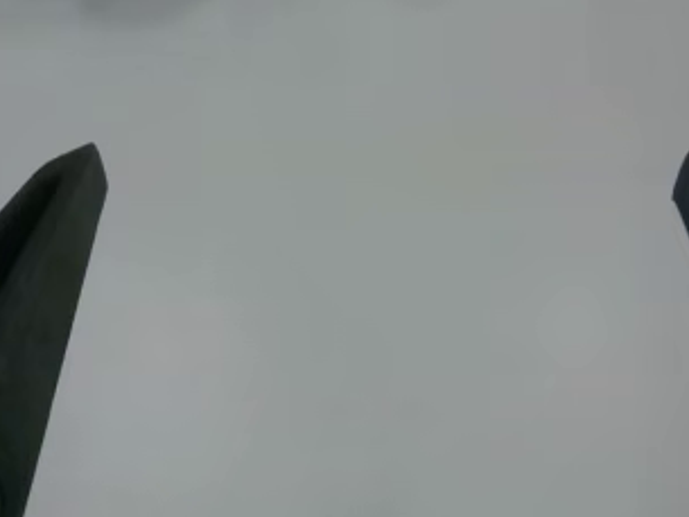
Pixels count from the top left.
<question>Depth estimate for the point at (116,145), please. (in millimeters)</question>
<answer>354 mm or so.</answer>
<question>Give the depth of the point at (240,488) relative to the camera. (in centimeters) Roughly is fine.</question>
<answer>Roughly 24 cm.</answer>
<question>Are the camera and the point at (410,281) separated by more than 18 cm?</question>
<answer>yes</answer>
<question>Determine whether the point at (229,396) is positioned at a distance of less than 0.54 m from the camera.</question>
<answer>yes</answer>
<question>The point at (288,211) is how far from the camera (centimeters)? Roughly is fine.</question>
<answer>Roughly 32 cm from the viewpoint.</answer>
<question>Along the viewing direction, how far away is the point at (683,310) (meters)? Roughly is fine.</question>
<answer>Looks like 0.28 m.</answer>
